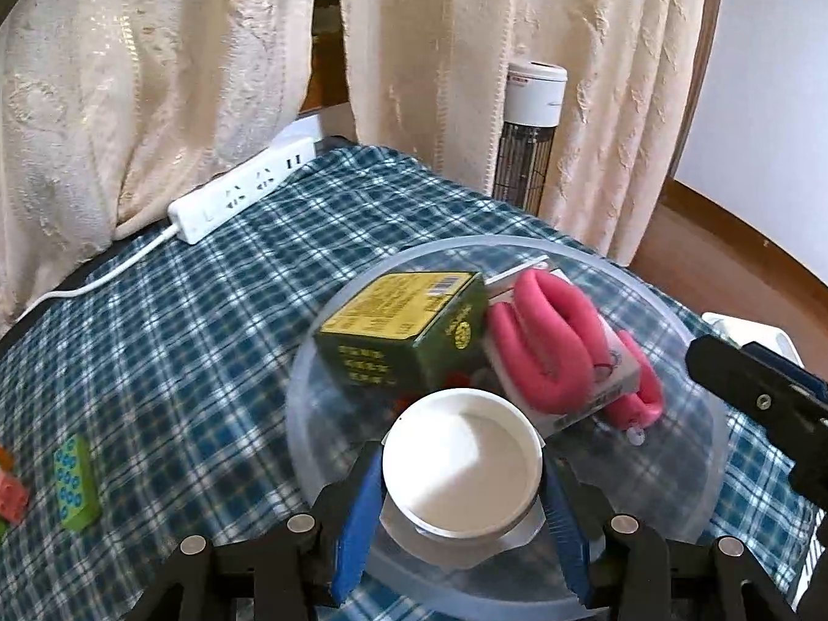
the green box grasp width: 3.3 inches
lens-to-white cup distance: 4.4 inches
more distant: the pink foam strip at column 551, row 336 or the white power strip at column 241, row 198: The white power strip
